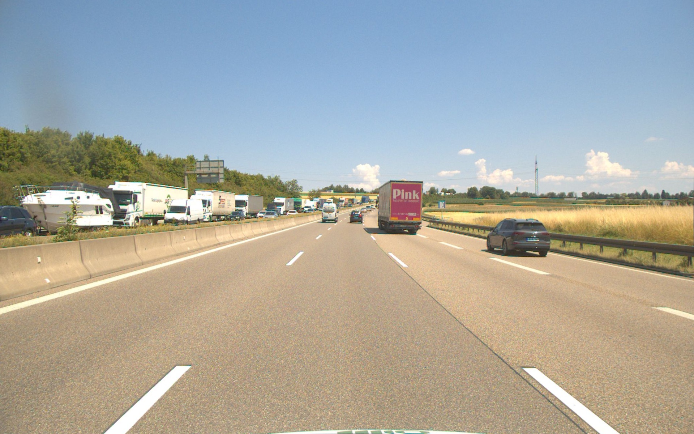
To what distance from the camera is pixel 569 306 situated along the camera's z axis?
10.3 meters

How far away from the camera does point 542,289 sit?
41.2 ft

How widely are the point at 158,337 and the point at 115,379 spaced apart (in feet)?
5.75

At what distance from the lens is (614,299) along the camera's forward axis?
36.9 ft

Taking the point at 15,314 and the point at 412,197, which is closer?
the point at 15,314

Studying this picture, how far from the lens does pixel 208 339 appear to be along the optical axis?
7.12 metres

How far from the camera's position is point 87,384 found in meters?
5.17

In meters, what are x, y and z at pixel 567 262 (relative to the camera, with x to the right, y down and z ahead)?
(7.46, 1.61, 20.25)

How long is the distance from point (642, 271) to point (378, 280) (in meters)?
8.85

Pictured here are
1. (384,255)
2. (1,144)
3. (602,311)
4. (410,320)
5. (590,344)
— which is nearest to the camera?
(590,344)

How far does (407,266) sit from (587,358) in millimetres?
11493

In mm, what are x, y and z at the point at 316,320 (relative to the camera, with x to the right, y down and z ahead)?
(-527, 1475, 8466)

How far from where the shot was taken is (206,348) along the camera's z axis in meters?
6.68

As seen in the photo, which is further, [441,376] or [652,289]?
[652,289]

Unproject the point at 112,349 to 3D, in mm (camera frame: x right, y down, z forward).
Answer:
(-2653, 1432, 6458)

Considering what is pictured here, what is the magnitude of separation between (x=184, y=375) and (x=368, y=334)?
2.77 meters

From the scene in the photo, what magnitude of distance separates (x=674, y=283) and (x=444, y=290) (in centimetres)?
633

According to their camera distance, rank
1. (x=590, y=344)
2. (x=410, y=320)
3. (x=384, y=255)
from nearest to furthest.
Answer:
(x=590, y=344) < (x=410, y=320) < (x=384, y=255)

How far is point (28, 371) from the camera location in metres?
5.57

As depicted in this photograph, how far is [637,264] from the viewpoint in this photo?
19319mm

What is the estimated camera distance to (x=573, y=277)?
15.1 m

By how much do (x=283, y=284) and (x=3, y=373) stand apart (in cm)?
732

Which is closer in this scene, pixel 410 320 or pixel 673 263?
pixel 410 320
